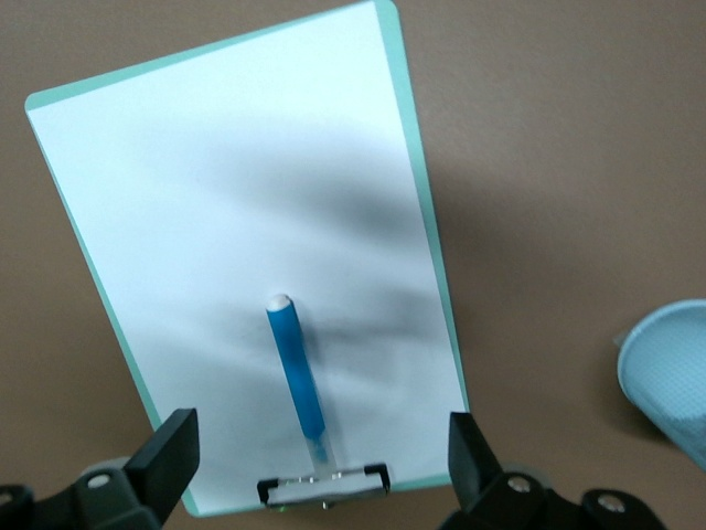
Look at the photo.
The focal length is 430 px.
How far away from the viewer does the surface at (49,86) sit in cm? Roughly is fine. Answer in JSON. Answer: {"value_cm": 25}
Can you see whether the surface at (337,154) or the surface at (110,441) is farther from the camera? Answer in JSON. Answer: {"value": "surface at (110,441)"}
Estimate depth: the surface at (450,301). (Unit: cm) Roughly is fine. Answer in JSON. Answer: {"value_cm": 27}
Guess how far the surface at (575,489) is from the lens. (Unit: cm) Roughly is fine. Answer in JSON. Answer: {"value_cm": 30}
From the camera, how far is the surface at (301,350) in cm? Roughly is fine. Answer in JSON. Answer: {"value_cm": 27}
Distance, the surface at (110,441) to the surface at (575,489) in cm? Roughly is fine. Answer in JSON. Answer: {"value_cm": 34}
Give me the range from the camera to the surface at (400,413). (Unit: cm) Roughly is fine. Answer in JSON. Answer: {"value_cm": 29}
